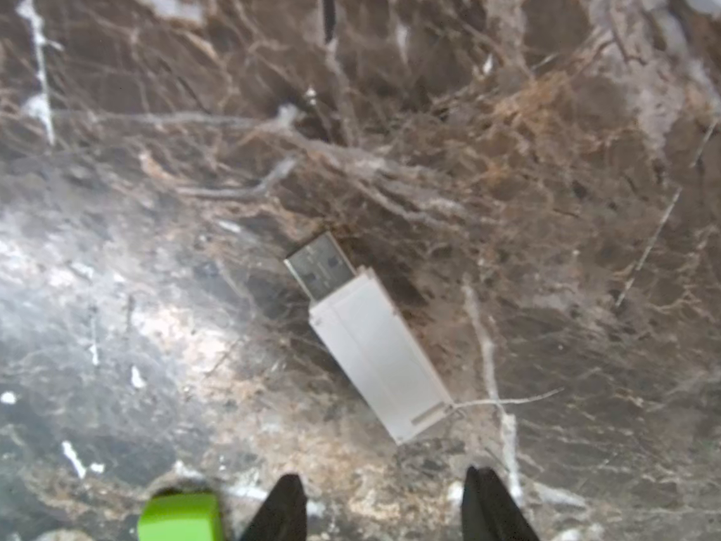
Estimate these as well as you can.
1. lateral delta fingertips to the bare-plugged usb drive located at <357, 321>
0.7 cm left, more or less.
2. Gripper vs the bare-plugged usb drive located at <357, 321> in the camera picture: move up or move down to point straight at it?
Up, in the camera frame.
3. What forward advance puts the fingertips level with the bare-plugged usb drive located at <357, 321>?
The bare-plugged usb drive located at <357, 321>: 1.8 cm.
